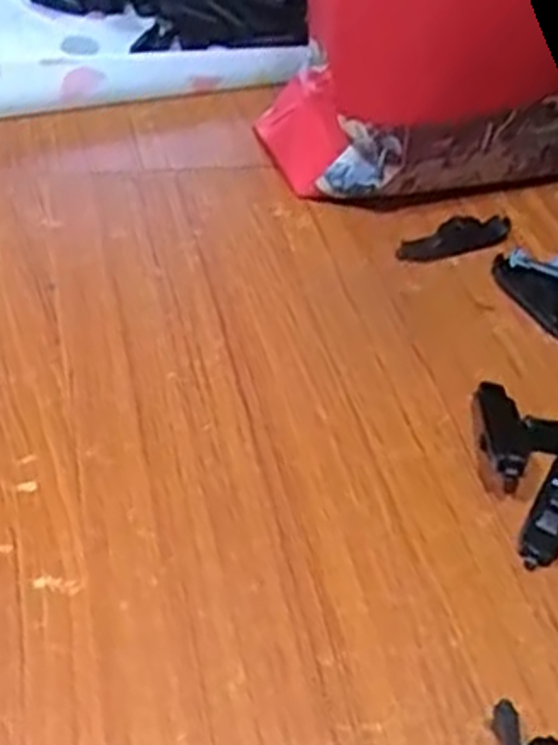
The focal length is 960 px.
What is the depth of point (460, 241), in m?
0.616
